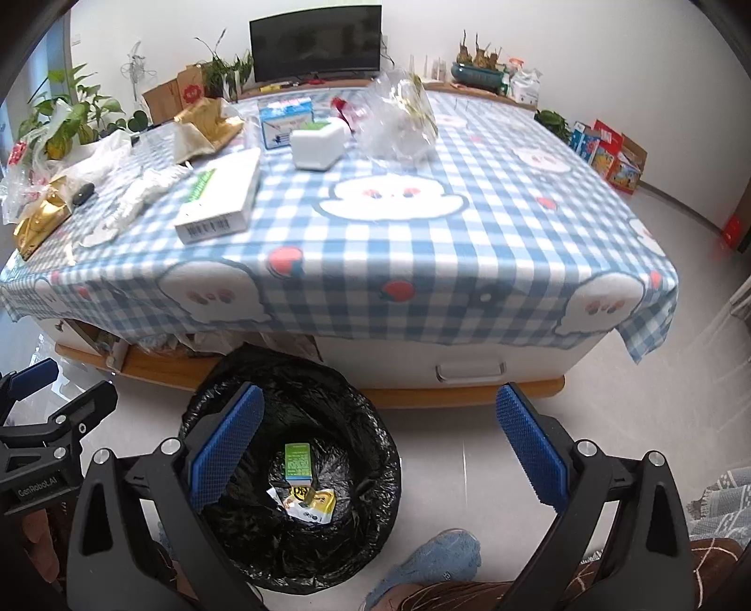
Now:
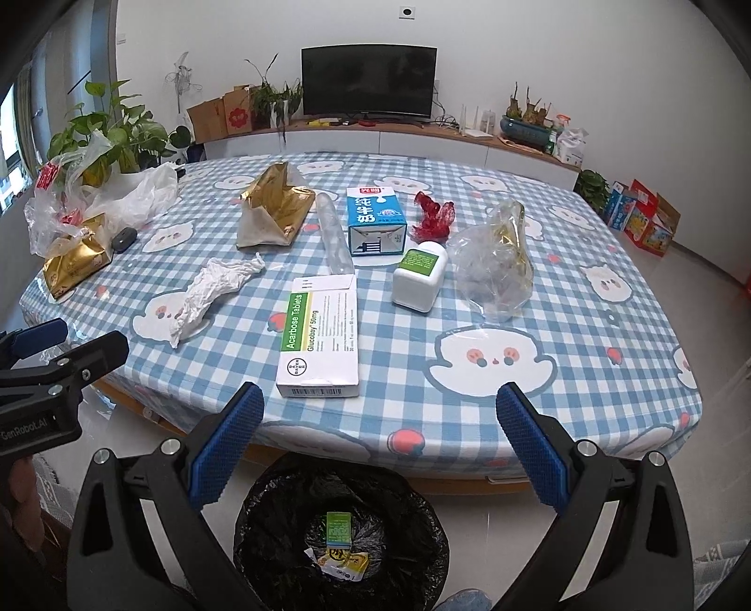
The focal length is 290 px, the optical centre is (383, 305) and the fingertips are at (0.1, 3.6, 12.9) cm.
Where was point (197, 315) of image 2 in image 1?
[131, 210]
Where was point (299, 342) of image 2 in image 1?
[200, 195]
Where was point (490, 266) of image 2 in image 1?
[386, 124]
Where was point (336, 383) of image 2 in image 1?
[222, 213]
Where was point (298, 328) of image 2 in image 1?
[202, 188]
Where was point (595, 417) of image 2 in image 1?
[523, 244]
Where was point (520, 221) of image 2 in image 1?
[412, 84]
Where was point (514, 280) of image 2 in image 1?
[413, 134]
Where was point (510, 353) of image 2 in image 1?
[411, 191]
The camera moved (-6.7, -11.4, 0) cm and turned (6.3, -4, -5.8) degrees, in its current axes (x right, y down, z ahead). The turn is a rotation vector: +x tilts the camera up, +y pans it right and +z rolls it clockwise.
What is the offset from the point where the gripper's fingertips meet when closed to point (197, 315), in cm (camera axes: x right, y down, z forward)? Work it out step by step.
Match in image 1: (131, 210)
Lens distortion: too large to triangulate
Depth: about 24.0 cm
Right of the camera: about -18.0 cm
Down from the camera: about 0.9 cm
Offset = (right, down, depth) - fingertips = (-18.0, 0.9, 24.0) - (0.1, 3.6, 12.9) = (-18.1, -2.7, 11.1) cm
Between the fingers? no
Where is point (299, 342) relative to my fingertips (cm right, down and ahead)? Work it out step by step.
Match in image 1: (200, 195)
Lens distortion: too large to triangulate
Depth: about 21.9 cm
Right of the camera: about -6.5 cm
Down from the camera: about 2.8 cm
Offset = (right, down, depth) - fingertips = (-6.5, 2.8, 21.9) - (0.1, 3.6, 12.9) = (-6.6, -0.8, 9.0) cm
Between the fingers? no
